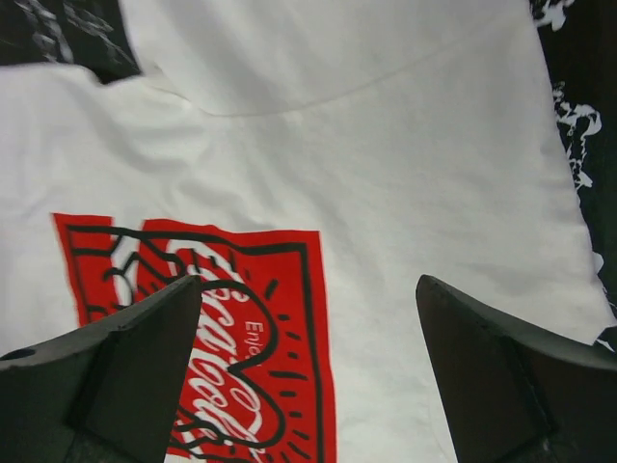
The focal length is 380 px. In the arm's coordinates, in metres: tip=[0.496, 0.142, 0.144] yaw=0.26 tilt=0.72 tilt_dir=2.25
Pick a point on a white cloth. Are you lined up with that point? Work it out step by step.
White cloth: pixel (415, 193)
Where the gripper would land if lowered vertically: (368, 227)
Error right in the image ≈ 0.030 m
Error up in the image ≈ 0.024 m
Image right, in the arm's axes = (cos(yaw), sin(yaw)) = (cos(0.26), sin(0.26)) = (0.966, 0.257)
Image up, in the arm's axes = (-sin(yaw), cos(yaw)) = (-0.257, 0.966)
Move = error right · image right + error up · image up = 0.030 · (0.966, 0.257) + 0.024 · (-0.257, 0.966) = (0.023, 0.031) m
New position = tip + move = (0.496, 0.142) + (0.023, 0.031) = (0.519, 0.173) m
Distance to move = √(0.023² + 0.031²) = 0.039 m
Lined up (within 0.02 m)? 0.039 ≥ 0.02, so no
